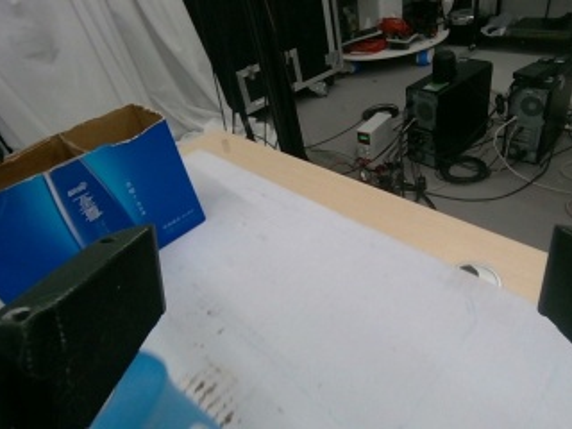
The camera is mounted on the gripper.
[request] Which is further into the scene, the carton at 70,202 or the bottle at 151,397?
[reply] The carton is farther.
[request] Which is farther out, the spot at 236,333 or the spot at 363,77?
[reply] The spot at 363,77 is further away.
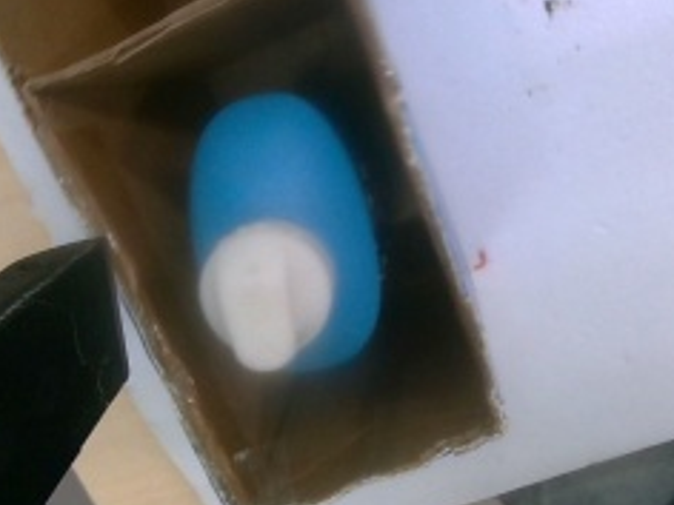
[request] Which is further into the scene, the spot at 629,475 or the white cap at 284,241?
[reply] The spot at 629,475 is farther.
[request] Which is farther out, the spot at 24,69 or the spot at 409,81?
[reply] The spot at 409,81 is further away.
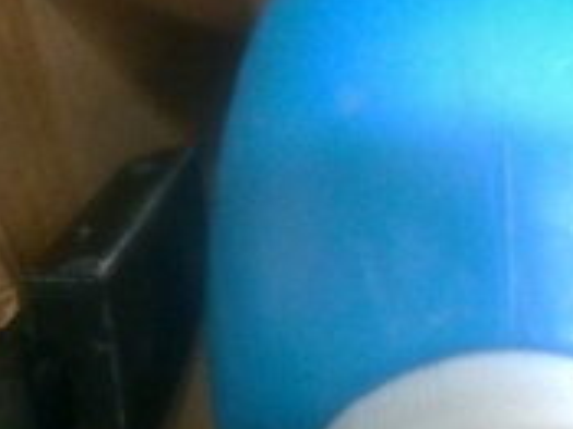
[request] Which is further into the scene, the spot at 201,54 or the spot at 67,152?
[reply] The spot at 201,54 is farther.
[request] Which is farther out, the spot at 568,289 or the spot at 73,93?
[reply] The spot at 73,93 is further away.
